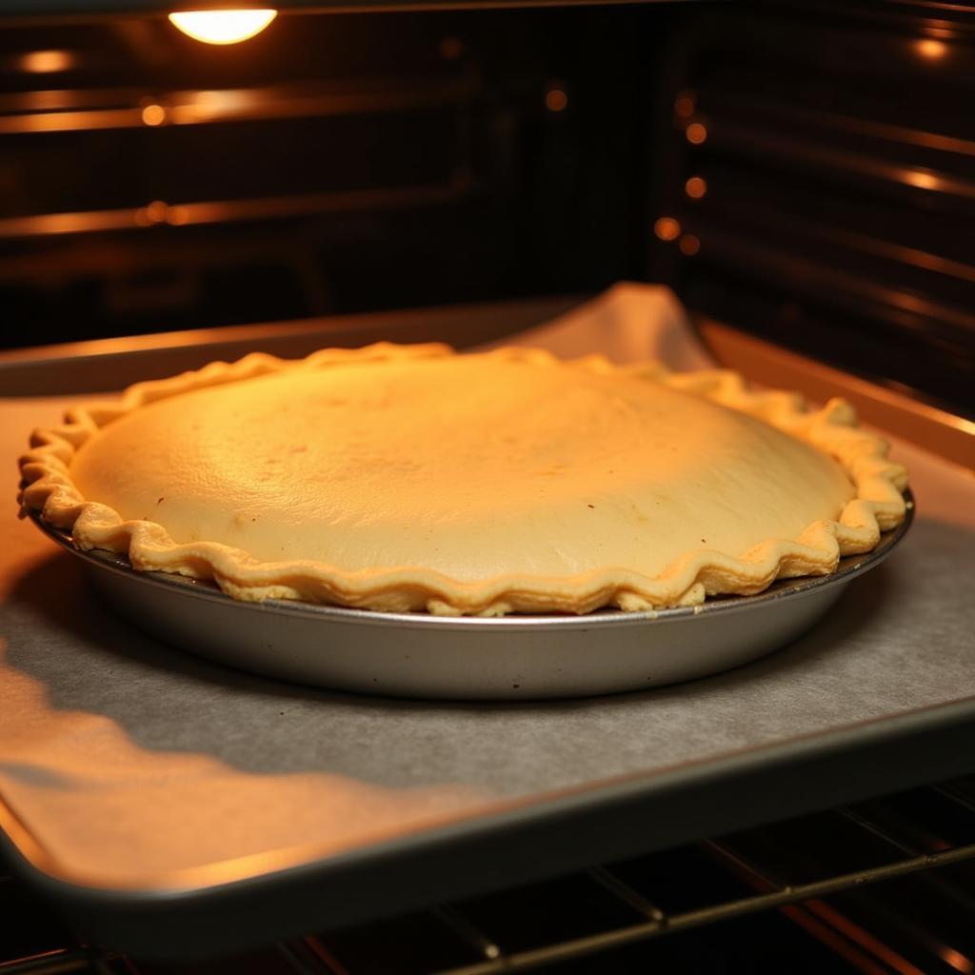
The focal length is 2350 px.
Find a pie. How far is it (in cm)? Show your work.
Position in the image: (464, 480)
Edges: (21, 466), (901, 493)
Size in pixels = √((901 − 21)² + (493 − 466)²) = 880 px
True size ≈ 25.0 cm
Depth = focal length × true size ÷ size in pixels = 2350 × 25.0 ÷ 880 = 66.8 cm
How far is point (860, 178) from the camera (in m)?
0.83
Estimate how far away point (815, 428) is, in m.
0.76
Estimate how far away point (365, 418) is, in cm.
70.8
